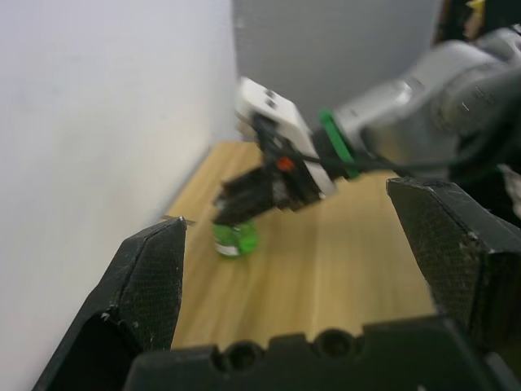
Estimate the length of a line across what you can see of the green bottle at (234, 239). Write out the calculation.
Physical span ≈ 4.1 cm
Edge pixels: (216, 241), (256, 238)
Span in pixels = sqrt((256 - 216)^2 + (241 - 238)^2) = 40 px
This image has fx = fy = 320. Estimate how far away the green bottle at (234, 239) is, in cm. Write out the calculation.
Distance = focal length * physical span / span in pixels = 320 * 4.1 / 40 = 32.8 cm
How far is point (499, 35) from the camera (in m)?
0.230
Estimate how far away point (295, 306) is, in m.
0.274
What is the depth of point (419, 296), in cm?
28.9
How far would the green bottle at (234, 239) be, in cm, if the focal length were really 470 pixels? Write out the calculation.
Distance = focal length * physical span / span in pixels = 470 * 4.1 / 40 = 48.2 cm
